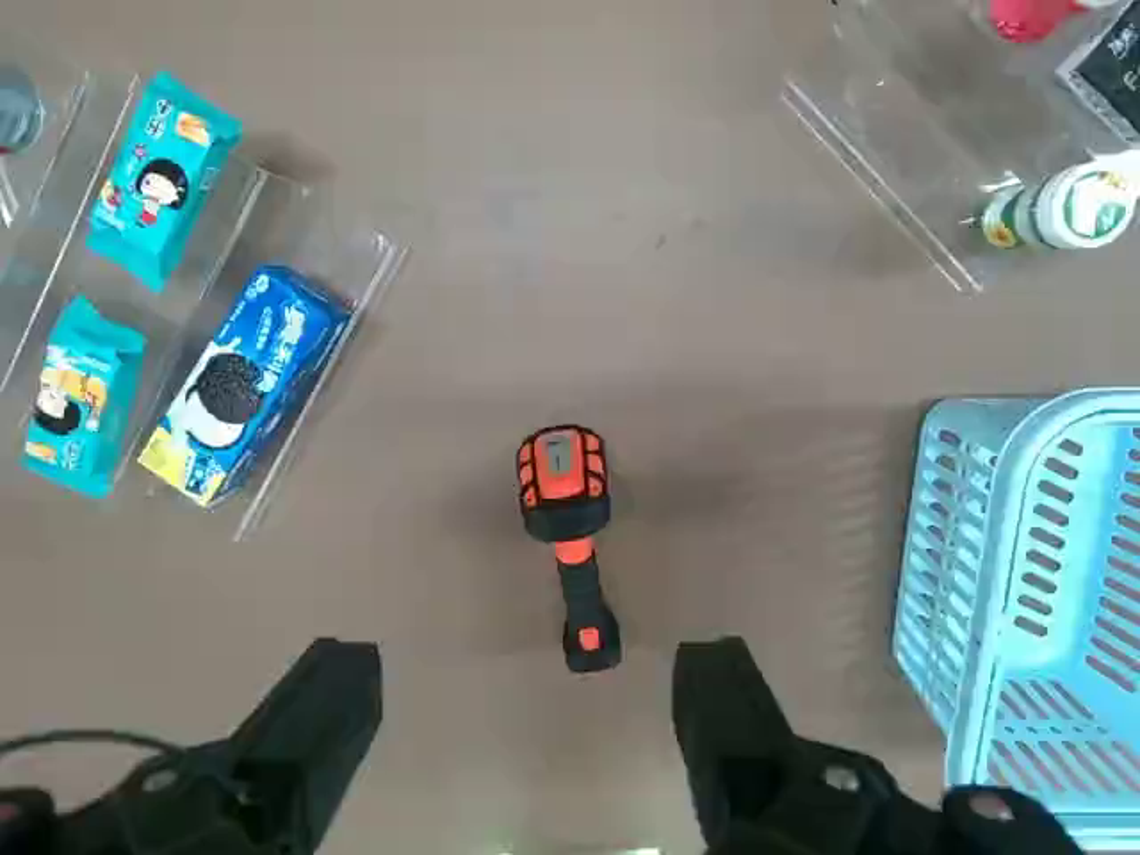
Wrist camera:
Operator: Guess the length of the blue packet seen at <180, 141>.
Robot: I make the blue packet seen at <180, 141> about 11.9 centimeters.
